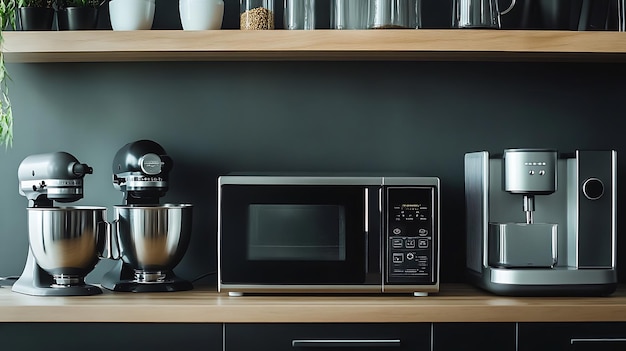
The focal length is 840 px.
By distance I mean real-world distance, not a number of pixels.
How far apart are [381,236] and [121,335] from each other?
684 millimetres

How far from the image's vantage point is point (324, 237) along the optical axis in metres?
2.16

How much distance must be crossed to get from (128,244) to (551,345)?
3.55ft

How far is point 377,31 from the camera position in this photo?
6.95 feet

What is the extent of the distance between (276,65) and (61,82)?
635 mm

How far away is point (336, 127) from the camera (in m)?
2.47

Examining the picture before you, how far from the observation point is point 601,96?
2479 millimetres

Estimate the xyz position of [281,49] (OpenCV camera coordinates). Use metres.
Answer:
(-0.08, -0.32, 2.13)

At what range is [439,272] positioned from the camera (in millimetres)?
2277

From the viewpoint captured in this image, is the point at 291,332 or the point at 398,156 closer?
the point at 291,332

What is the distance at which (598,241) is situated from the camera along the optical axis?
84.5 inches

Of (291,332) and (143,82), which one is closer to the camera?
(291,332)

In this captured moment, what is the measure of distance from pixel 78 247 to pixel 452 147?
110 centimetres

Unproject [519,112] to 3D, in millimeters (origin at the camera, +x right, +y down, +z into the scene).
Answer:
(612, -187, 2477)

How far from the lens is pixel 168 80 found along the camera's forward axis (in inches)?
97.0

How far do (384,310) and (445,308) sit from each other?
15 cm

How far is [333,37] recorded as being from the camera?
2123 millimetres

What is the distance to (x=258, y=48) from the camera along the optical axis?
2127 millimetres

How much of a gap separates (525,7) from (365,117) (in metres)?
0.55

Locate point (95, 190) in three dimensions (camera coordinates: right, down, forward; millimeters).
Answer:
(-638, 44, 2451)
